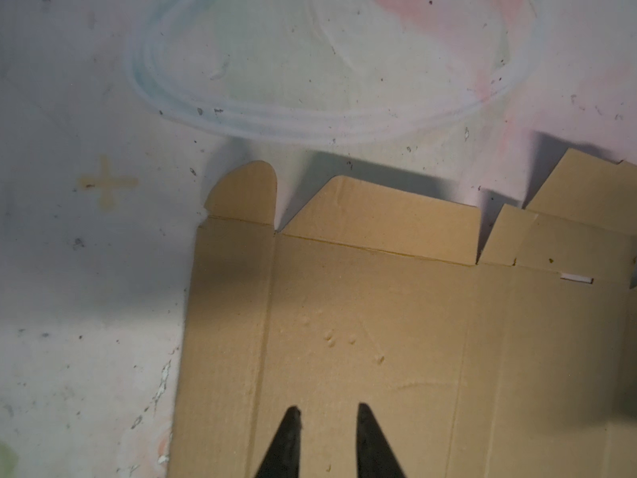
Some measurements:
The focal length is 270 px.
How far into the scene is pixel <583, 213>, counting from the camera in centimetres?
22 cm
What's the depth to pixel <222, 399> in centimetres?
15 cm
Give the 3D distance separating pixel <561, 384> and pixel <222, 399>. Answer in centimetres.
27 cm
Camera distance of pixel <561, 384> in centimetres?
21 cm
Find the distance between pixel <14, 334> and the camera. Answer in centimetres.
13 cm
